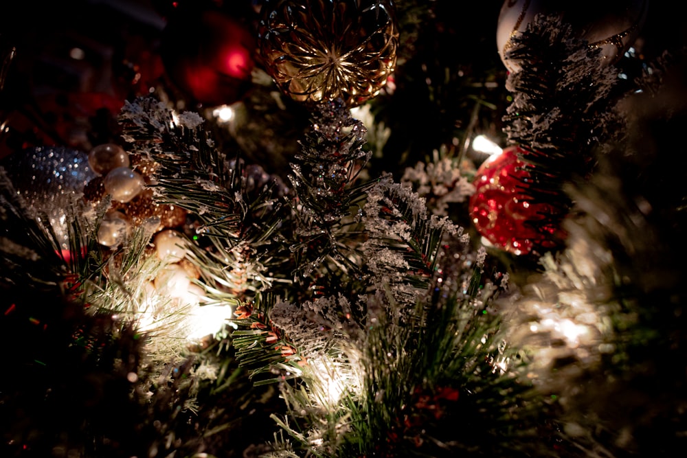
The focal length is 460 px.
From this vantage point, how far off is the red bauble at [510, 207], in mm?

270 mm or so.

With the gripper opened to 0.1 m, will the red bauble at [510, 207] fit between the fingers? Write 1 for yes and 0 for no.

1

